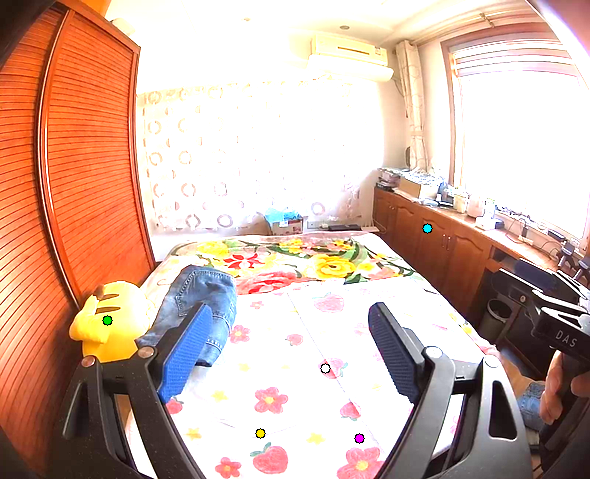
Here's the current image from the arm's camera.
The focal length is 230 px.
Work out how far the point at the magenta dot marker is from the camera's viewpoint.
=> 0.8 feet
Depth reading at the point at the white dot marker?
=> 1.2 feet
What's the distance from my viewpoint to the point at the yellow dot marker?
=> 0.8 feet
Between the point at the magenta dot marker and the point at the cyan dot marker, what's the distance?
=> 5.6 feet
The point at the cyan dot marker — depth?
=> 5.1 feet
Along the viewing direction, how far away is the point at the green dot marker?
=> 1.5 feet
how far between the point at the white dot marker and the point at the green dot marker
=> 1.9 feet
